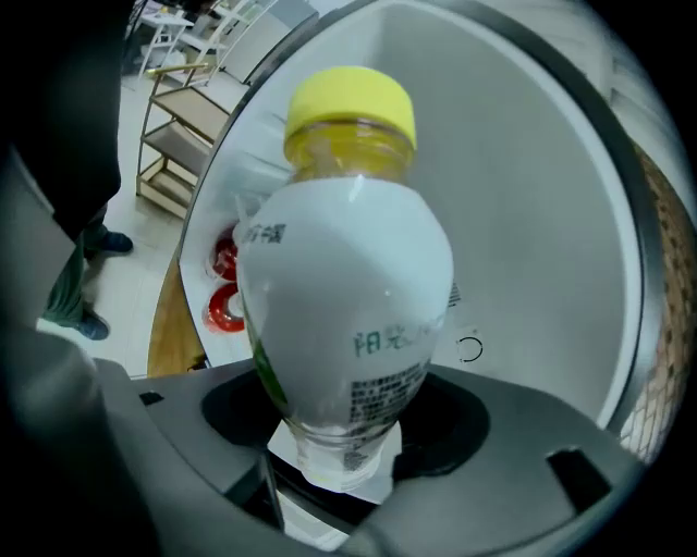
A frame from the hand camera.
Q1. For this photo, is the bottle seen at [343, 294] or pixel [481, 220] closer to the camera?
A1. The closer one is the bottle seen at [343, 294].

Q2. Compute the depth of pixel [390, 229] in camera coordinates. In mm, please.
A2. Roughly 39 millimeters.

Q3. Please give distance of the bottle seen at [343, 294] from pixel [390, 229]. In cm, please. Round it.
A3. Just about 2 centimeters.

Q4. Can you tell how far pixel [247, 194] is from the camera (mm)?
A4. Estimated at 144 millimeters.

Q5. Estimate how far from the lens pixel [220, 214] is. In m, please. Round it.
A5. Somewhere near 0.16 meters.

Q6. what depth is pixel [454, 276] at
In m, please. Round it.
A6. Approximately 0.20 meters.

